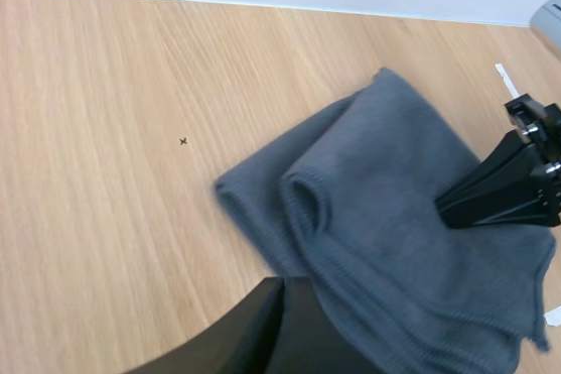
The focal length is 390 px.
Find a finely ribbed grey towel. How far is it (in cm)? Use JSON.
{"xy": [439, 303], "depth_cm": 24.7}
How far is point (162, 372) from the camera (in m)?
0.062
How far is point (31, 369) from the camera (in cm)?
16.6
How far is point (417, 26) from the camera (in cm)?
38.6
